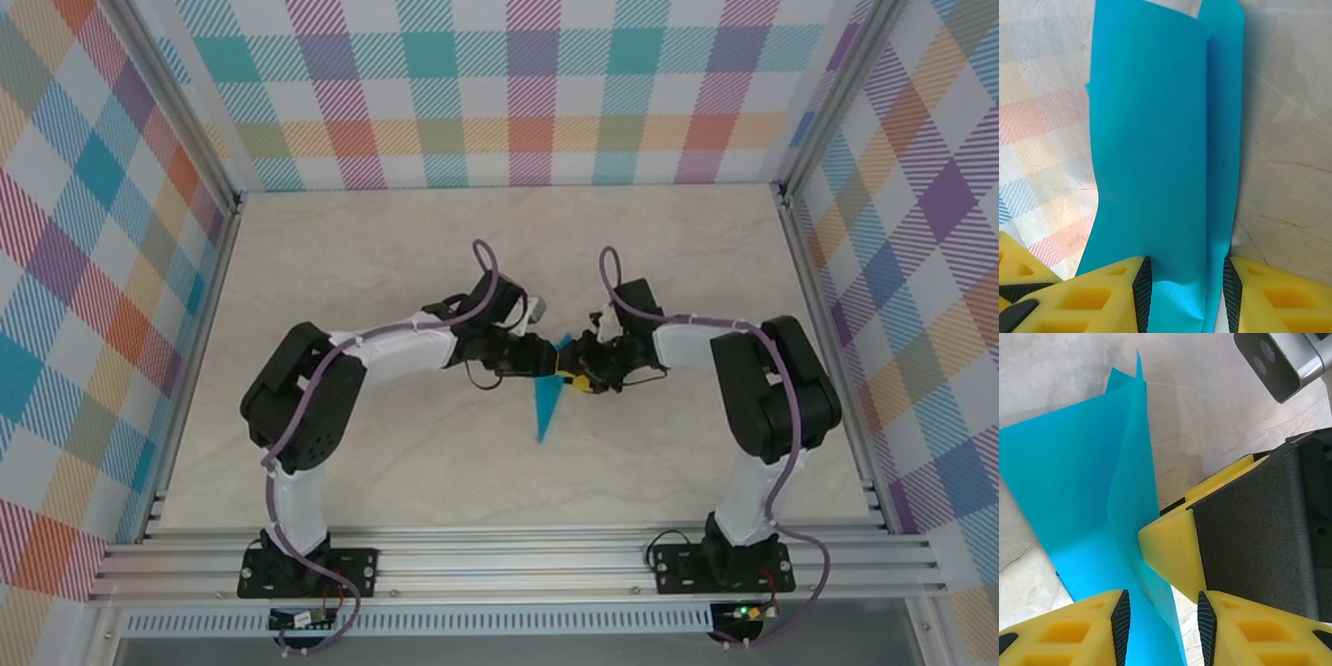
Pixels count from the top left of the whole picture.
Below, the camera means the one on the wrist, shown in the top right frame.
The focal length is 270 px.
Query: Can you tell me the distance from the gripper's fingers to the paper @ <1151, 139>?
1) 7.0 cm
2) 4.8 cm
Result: 2) 4.8 cm
